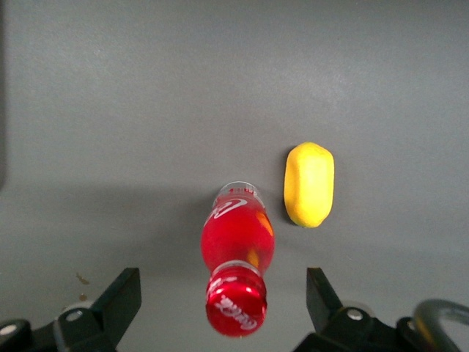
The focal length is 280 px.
Query: How far must you still advance to be level with the bottle at (238,241)?
Result: 0.9 cm.
Query: Teleop check: in the wrist view, should I jog up or down to line up with the bottle at (238,241), and how far?
Result: 1.5 cm up.
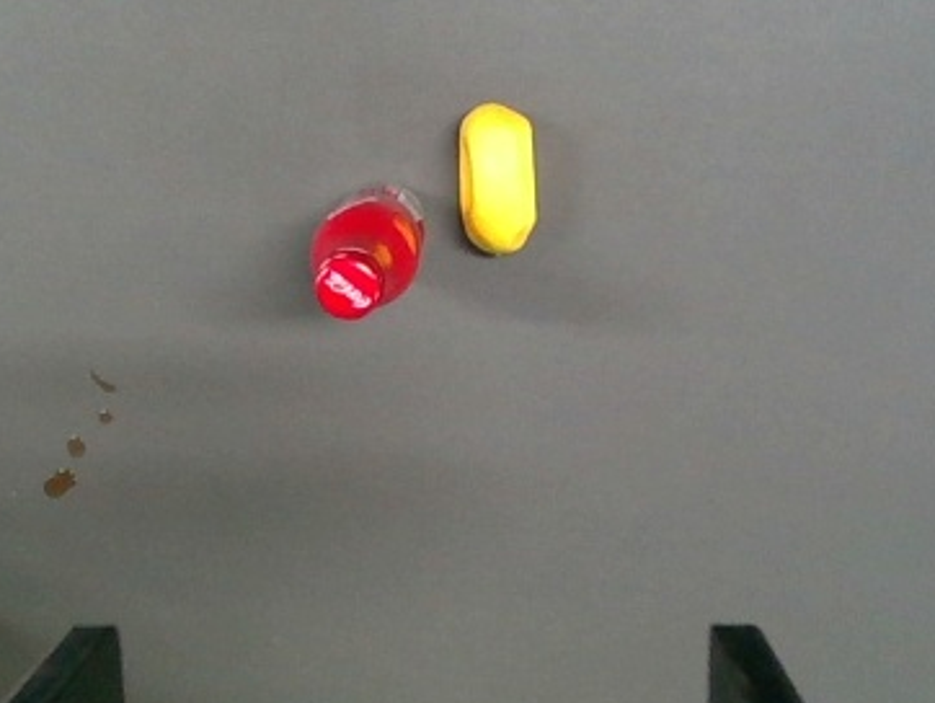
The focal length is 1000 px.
Query: How far must you still advance to be level with the bottle at (365,249)?
A) 42.4 cm
B) 98.0 cm
C) 27.9 cm
D) 64.5 cm
Result: C
Query: Teleop check: in the wrist view, should I jog up or down to line up with the bottle at (365,249), and how far?
A) 4.1 cm down
B) 4.1 cm up
Result: B
